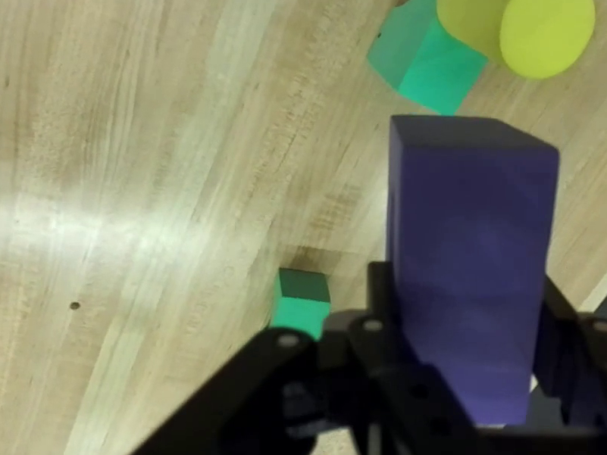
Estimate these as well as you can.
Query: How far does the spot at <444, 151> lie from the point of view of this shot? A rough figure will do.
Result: 13 centimeters
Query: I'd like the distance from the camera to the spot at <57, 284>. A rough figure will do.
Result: 41 centimeters
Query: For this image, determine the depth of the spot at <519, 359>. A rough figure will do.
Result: 14 centimeters
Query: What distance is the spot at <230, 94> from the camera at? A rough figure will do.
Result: 36 centimeters
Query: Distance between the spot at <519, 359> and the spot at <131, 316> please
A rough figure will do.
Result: 35 centimeters
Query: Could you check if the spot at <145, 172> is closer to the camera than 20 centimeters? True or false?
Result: false
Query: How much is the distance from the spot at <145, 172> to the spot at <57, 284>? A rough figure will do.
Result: 11 centimeters
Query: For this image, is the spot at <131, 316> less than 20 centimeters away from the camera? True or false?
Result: false
